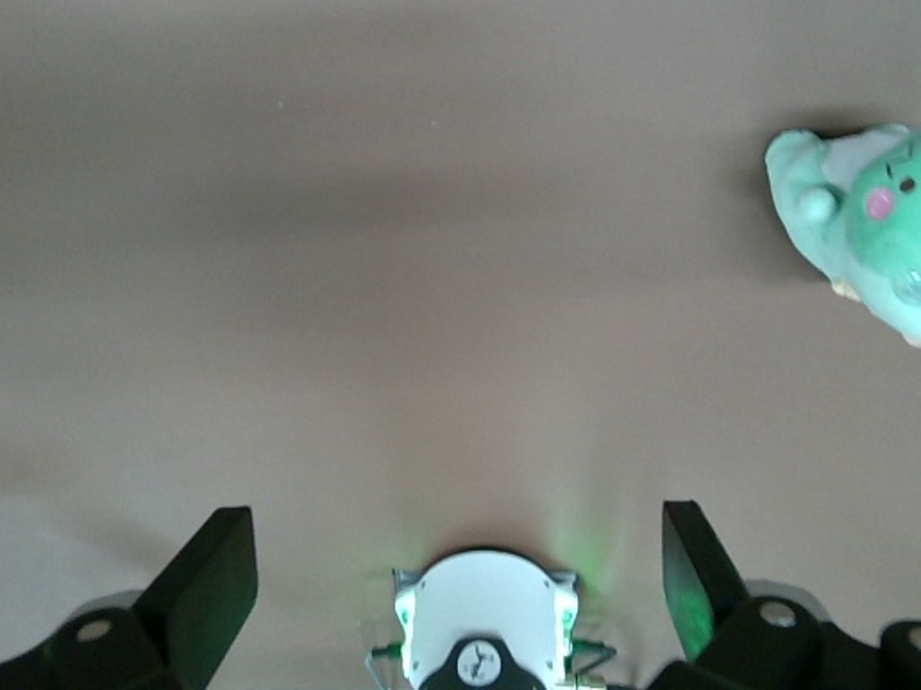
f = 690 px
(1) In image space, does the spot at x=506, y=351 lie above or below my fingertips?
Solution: The spot at x=506, y=351 appears above the fingertips in the frame.
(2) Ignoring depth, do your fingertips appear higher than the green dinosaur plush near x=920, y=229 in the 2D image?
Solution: No.
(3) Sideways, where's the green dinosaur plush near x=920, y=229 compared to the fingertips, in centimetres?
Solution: It comes to 22.8 centimetres right.
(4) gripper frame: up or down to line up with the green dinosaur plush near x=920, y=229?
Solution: Shift up.
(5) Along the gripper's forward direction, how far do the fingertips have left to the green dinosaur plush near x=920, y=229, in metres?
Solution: Roughly 0.198 metres ahead of the tips.
